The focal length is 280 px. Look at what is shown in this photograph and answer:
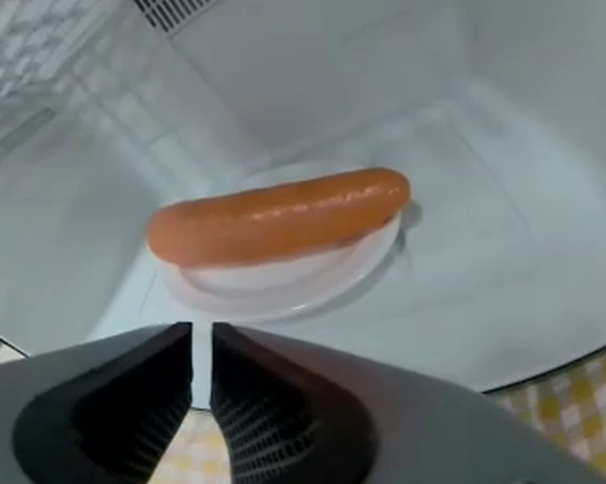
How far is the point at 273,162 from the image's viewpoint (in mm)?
243

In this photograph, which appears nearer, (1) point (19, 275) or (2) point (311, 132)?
(1) point (19, 275)

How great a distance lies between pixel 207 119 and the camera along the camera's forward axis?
209 mm

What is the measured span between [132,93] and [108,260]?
149mm

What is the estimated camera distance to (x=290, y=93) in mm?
201

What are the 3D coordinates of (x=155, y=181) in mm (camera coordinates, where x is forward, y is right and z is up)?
(250, -144, 58)

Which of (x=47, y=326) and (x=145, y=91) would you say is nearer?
(x=47, y=326)

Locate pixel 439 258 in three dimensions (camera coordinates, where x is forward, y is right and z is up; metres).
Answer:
(0.146, 0.067, -0.009)

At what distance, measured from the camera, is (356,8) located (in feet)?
0.532

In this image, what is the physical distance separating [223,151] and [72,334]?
0.644 feet

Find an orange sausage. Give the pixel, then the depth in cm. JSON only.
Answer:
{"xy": [279, 213], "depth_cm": 16.0}

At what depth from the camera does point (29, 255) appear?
141 millimetres

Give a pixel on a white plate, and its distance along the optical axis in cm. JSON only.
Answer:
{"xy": [332, 272], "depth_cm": 16.6}

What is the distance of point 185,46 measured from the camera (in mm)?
164

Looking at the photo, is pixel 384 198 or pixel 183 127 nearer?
pixel 384 198

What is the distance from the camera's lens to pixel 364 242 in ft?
0.553

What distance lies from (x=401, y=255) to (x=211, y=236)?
0.106 m

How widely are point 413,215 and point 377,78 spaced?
110mm

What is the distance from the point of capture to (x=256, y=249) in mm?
171
